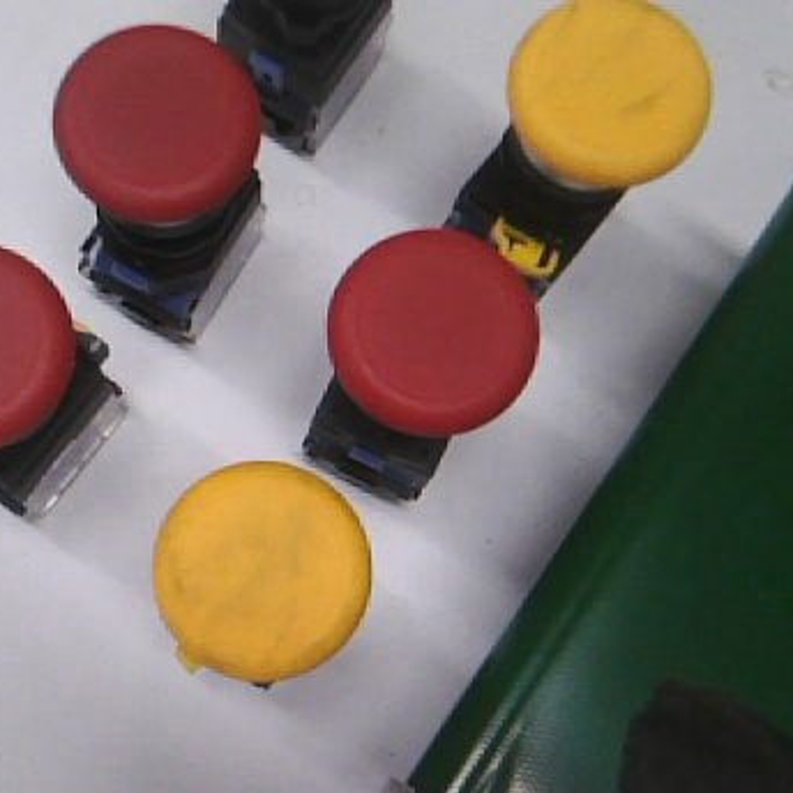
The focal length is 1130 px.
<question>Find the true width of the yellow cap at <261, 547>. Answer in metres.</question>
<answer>0.037 metres</answer>
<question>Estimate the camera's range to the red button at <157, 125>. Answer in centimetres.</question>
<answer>20.6 centimetres</answer>
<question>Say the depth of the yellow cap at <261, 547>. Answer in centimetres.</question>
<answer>19.3 centimetres</answer>
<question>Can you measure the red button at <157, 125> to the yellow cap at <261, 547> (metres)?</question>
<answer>0.079 metres</answer>
